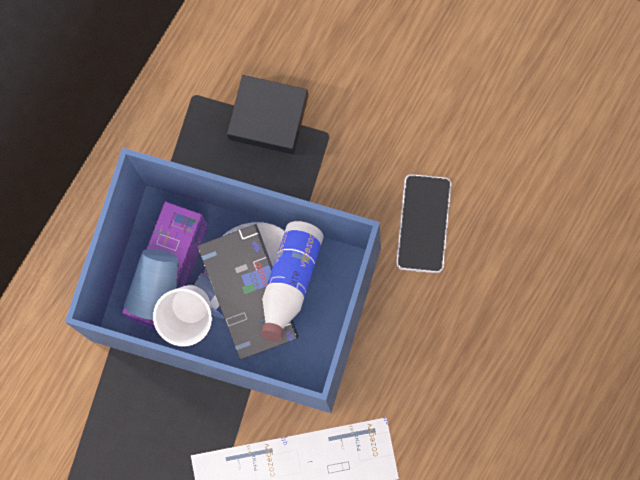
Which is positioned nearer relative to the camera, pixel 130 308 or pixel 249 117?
pixel 130 308

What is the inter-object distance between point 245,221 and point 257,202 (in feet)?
0.452

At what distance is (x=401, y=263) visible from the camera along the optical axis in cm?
272.3

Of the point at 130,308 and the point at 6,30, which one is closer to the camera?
the point at 130,308

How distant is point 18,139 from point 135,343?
770 mm

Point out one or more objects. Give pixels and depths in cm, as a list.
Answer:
- phone (423, 223): 273.3 cm
- box (242, 287): 255.8 cm

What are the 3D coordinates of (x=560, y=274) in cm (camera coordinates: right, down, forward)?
(36.2, 5.2, 271.9)

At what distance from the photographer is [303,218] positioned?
8.633ft

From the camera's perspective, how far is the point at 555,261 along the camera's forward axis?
2.723 meters

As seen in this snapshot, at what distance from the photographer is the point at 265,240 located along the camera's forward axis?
104.81 inches

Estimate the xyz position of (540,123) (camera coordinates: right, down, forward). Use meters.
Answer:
(0.337, -0.178, 2.761)

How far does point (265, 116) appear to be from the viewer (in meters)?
2.738

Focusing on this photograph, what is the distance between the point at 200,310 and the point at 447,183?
444 mm

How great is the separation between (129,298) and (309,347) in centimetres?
30.1

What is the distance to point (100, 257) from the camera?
101.79 inches

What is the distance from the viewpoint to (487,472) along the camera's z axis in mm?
2671

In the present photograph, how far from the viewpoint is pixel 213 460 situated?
2.690 m
